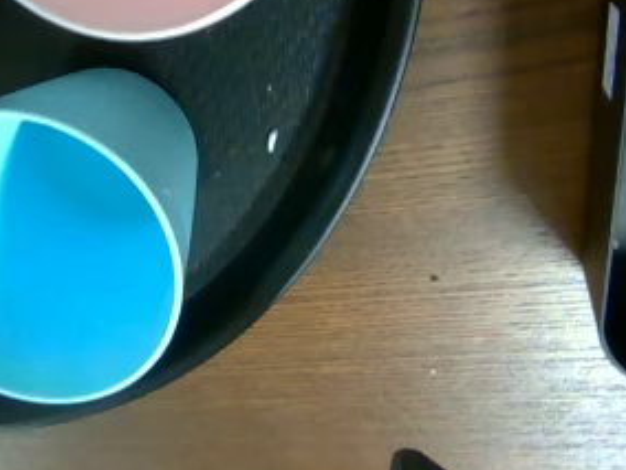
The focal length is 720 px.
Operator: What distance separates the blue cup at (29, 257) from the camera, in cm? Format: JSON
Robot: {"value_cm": 20.8}
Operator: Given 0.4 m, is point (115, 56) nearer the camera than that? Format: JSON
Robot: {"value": true}
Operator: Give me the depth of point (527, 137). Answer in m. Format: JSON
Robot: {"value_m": 0.237}
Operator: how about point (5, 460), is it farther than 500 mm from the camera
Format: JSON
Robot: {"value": false}
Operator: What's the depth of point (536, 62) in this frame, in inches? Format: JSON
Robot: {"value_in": 8.9}
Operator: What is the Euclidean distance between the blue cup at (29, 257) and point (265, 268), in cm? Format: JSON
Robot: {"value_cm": 7.7}
